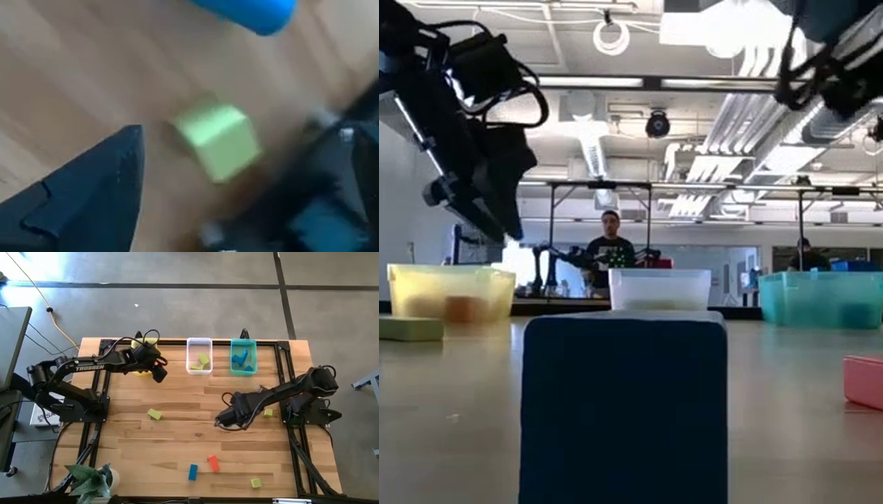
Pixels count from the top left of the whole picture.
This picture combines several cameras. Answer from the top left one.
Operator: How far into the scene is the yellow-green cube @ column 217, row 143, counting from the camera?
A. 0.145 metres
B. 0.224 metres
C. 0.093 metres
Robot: B. 0.224 metres
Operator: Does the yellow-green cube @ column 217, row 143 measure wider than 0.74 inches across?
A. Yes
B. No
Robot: A. Yes
